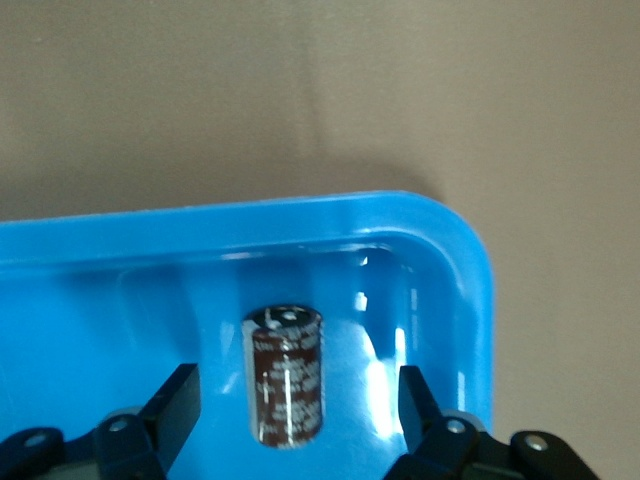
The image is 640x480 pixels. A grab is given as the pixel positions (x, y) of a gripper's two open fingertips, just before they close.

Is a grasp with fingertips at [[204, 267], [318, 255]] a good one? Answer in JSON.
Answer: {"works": false, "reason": "misses"}

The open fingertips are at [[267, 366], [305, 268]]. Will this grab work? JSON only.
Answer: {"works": false, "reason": "finger_hits_object"}

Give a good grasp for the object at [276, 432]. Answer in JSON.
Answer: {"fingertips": [[223, 363], [351, 360]]}

